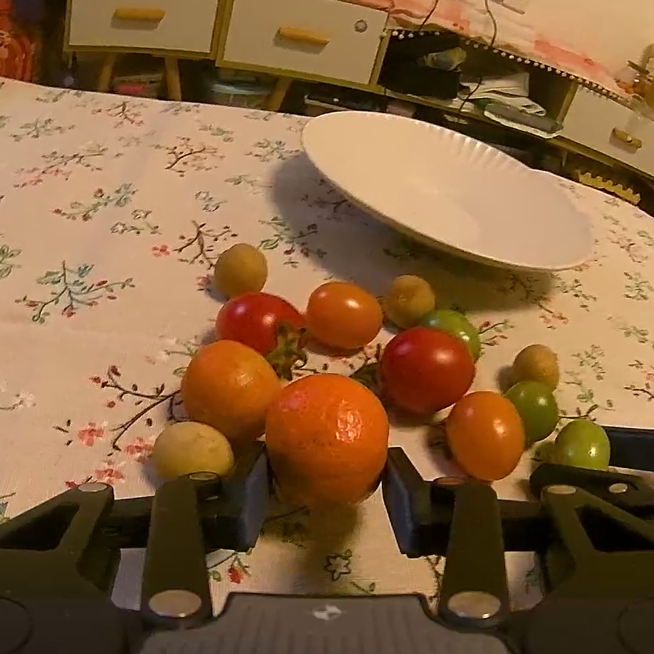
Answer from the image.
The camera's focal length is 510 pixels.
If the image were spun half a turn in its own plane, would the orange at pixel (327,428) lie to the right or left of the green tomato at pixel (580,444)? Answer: right
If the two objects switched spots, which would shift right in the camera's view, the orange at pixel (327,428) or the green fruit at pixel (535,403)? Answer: the orange
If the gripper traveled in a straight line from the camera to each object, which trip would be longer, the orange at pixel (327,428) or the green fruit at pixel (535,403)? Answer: the green fruit
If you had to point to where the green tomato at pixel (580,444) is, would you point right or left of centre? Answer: right
